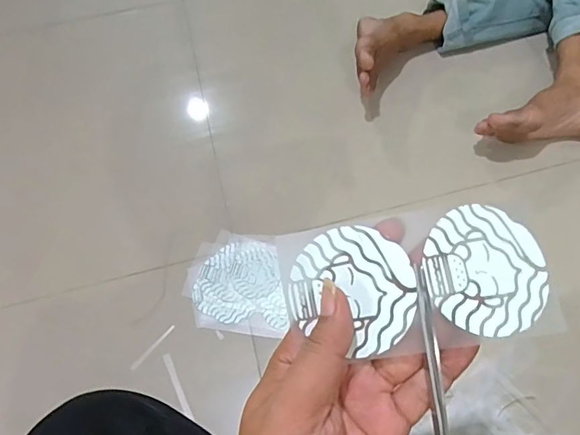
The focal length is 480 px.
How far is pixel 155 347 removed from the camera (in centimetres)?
62.6

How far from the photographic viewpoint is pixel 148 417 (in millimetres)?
385

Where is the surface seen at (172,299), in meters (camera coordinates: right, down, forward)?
(-0.157, 0.110, 0.653)

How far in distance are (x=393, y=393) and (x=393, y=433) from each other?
20 mm

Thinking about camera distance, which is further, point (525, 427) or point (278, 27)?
point (278, 27)

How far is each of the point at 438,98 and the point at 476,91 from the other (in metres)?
0.066

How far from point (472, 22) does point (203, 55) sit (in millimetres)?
483

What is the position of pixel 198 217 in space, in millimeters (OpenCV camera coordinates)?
(-133, 0, 709)

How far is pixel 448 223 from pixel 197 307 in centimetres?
46.0

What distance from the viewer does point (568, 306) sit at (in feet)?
1.963

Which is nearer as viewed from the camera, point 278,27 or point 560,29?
point 560,29

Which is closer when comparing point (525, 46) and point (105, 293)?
point (105, 293)

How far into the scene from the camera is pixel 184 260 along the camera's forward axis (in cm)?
68.4

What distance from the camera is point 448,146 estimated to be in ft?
2.450

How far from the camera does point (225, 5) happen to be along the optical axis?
1.018m

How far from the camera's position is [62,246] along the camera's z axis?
93.5cm

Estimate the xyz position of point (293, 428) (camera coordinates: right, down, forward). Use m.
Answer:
(0.002, 0.095, 0.216)

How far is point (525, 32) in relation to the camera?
2.766 ft

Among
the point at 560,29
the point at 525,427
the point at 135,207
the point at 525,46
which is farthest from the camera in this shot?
the point at 135,207

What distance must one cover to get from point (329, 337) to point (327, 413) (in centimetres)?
3.5

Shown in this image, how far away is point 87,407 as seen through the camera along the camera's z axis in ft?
1.292

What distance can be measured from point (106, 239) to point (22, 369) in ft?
1.103

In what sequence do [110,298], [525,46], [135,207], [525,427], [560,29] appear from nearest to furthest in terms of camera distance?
[525,427], [110,298], [560,29], [525,46], [135,207]
